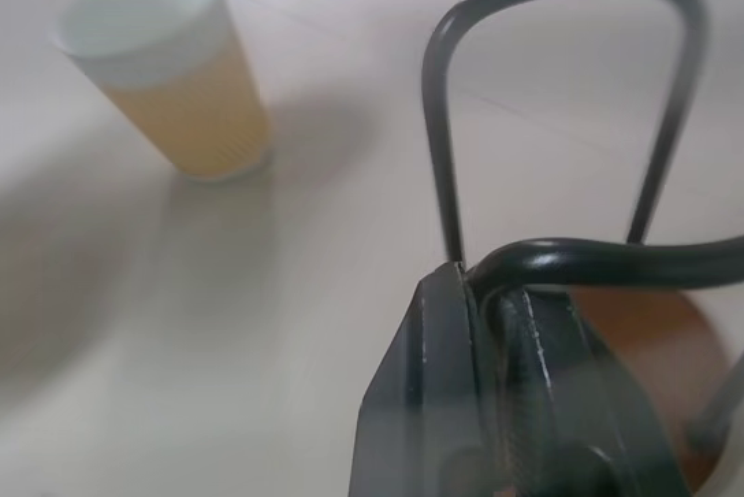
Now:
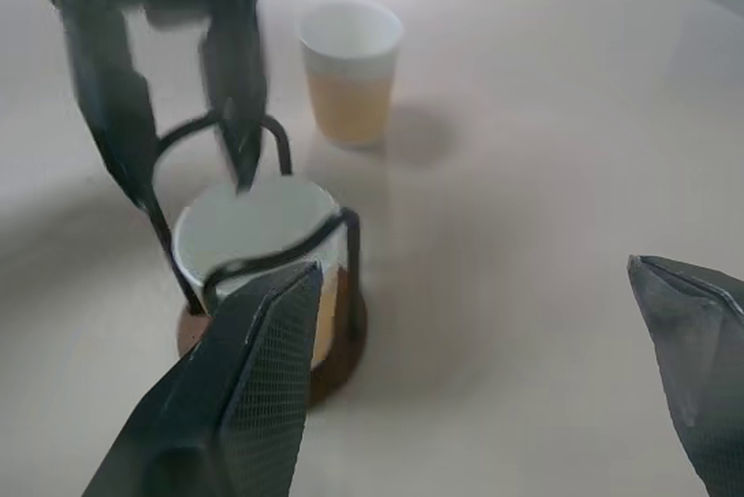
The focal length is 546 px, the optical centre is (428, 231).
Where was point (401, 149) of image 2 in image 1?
[296, 163]
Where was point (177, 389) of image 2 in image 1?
on the gripper
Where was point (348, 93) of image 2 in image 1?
[173, 107]
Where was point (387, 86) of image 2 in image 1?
[234, 81]
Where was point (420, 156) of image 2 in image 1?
[323, 166]
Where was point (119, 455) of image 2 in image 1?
on the gripper
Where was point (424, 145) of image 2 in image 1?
[329, 148]
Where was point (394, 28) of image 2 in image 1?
out of view
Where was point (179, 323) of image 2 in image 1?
out of view
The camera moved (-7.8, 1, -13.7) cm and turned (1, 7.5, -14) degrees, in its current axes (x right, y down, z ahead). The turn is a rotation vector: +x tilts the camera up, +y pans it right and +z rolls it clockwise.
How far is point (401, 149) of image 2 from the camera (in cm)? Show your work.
Match in image 1: (296, 163)
Lens distortion: small
With the camera's turn undone = (296, 163) rotated by (-1, -7.5, 14) degrees = (239, 130)
Parallax in x = 239 - 401 = -162 px
Pixels from centre = 239 - 428 = -189 px
Depth = (focal length * move right - pixels from centre * move ahead) / parallax = (546 * (-7.8) - (-189) * (-13.7)) / (-162) = (-4258.8 - 2589.3) / (-162) = -6848.1 / (-162) = 42.3 cm
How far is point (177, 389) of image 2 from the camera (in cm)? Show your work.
Match in image 1: it moves with the camera, so can't triangulate
Depth: about 6.3 cm
